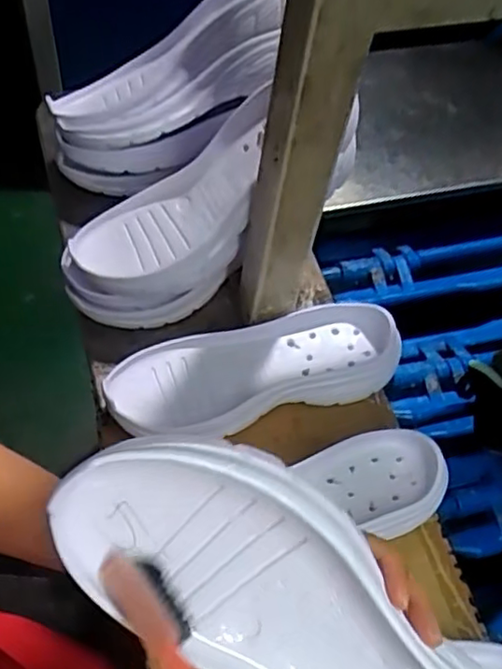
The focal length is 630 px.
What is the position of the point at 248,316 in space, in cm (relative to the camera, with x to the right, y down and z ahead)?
(-0.4, -0.9, 57.3)

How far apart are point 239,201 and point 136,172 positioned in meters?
0.182

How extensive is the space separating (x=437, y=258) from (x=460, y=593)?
0.389 m

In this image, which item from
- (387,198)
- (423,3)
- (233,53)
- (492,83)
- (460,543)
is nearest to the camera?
(423,3)

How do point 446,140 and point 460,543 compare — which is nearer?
point 460,543

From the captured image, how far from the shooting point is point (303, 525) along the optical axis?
0.816ft

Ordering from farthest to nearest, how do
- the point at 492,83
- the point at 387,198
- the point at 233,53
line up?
the point at 492,83, the point at 387,198, the point at 233,53

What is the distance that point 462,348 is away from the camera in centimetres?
67.0

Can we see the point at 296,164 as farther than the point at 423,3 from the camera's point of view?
Yes

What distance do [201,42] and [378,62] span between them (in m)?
0.279

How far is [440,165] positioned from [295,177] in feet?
1.149

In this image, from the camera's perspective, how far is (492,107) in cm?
82.0

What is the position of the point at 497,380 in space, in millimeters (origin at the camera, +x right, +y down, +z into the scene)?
(214, 48, 578)

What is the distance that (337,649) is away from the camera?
26.1 centimetres

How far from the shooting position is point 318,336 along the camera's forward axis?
1.850 ft

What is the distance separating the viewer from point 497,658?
0.403 metres

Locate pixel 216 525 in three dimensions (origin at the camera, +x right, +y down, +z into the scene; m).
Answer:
(-0.014, 0.079, 0.247)

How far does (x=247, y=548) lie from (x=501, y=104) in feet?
2.372

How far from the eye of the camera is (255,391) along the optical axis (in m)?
0.537

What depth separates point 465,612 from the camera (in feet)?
1.471

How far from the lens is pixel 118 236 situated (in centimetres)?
58.2

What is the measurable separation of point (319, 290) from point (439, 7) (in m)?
0.280
